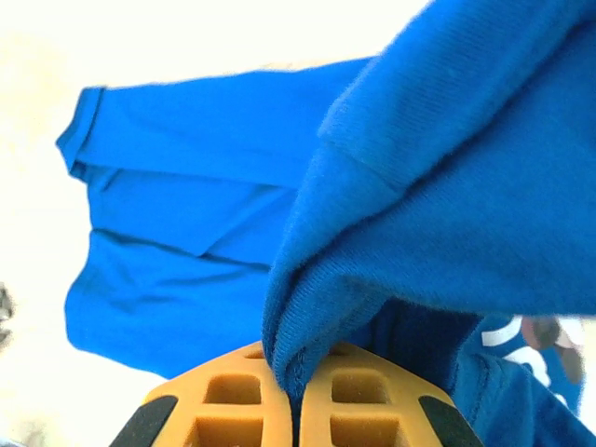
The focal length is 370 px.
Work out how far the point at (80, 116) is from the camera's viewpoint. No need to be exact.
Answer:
32 cm.
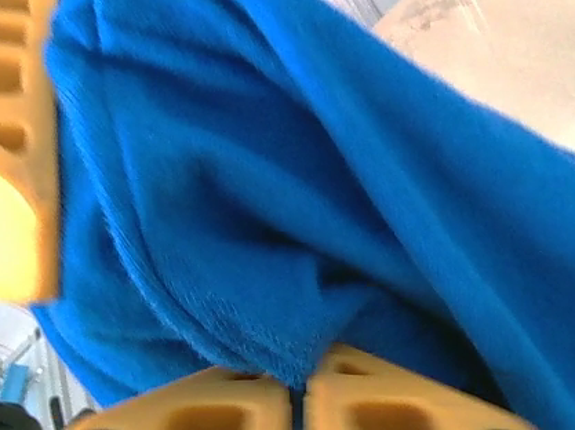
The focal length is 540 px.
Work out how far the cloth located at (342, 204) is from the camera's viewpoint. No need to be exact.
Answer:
8 cm.
